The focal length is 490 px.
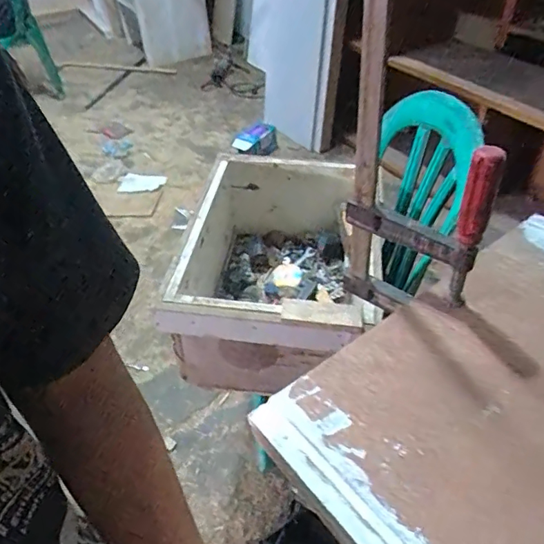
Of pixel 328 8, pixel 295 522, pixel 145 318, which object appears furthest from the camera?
pixel 328 8

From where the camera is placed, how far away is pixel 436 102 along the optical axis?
1.077 meters

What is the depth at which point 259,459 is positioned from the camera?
1253 mm

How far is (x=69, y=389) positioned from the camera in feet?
1.146

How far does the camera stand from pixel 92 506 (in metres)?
0.384

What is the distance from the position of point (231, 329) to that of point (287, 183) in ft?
1.471

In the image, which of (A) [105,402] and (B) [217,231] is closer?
(A) [105,402]

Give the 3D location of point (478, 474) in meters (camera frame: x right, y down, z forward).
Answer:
(0.182, 0.179, 0.428)

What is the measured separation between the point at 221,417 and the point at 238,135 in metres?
1.317

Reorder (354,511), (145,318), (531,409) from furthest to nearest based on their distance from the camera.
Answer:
(145,318)
(531,409)
(354,511)

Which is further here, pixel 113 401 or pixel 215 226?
pixel 215 226

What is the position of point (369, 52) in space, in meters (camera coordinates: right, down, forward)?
(0.085, -0.192, 0.425)

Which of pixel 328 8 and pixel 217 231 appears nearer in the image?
pixel 217 231

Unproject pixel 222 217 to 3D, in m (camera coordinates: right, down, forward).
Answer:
(-0.122, -0.136, 1.201)

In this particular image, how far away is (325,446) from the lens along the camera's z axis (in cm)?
45.3

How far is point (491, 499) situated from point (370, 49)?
0.398 m

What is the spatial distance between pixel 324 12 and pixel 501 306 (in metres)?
1.378

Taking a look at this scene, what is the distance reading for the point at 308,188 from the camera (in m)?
1.127

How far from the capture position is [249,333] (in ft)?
2.637

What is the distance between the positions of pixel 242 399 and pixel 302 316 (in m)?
0.673

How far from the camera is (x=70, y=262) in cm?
33.6

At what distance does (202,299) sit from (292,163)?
0.462m

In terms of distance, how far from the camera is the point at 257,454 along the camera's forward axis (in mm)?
1259
